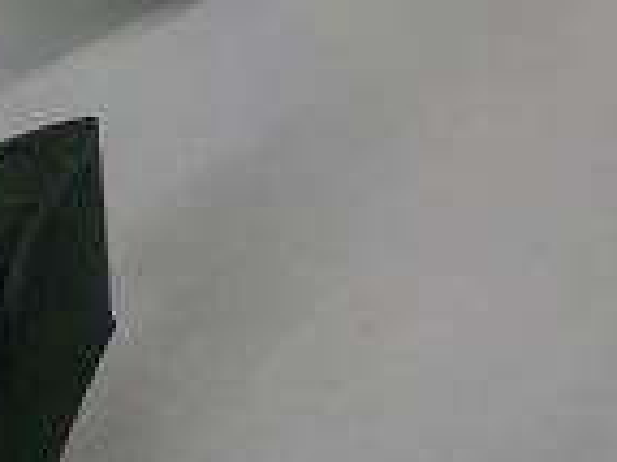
Operator: Work out how far the spot at pixel (571,41) is from the camera's viewpoint.
Robot: Estimated at 0.21 m.
Operator: How far from the camera would you say the spot at pixel (403,412) is?
Robot: Approximately 0.16 m.
Operator: The spot at pixel (347,36) vs the spot at pixel (295,356), which is nearer the lens?
Robot: Should be the spot at pixel (295,356).
Operator: What's the depth to the spot at pixel (351,174)?
Robot: About 0.17 m from the camera.
Operator: the camera and the spot at pixel (433,226) less than 0.4 m apart?
Robot: Yes
Operator: How far apart are the spot at pixel (368,395) and the spot at pixel (351,174) in real space, point to point?
Robot: approx 0.04 m
Operator: What's the 3D distance the spot at pixel (347,36) to the spot at pixel (295,356)?
Robot: Just about 0.07 m.
